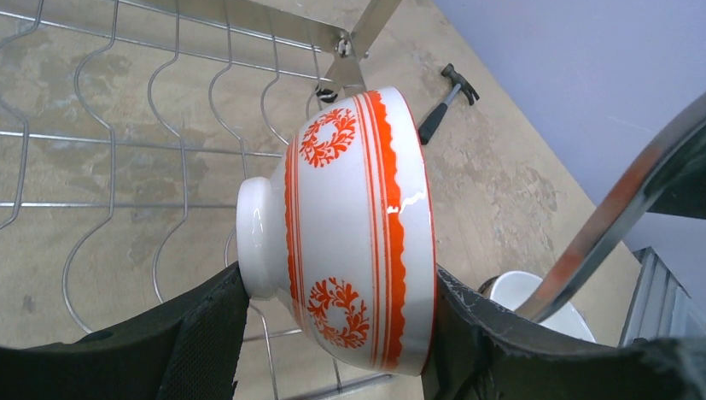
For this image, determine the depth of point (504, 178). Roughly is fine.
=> 0.48 metres
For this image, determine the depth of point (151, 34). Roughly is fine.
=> 0.32 metres
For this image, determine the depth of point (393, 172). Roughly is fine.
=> 0.10 metres
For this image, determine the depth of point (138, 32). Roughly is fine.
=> 0.31 metres
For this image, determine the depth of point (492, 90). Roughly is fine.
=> 0.57 metres
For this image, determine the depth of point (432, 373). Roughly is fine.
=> 0.11 metres
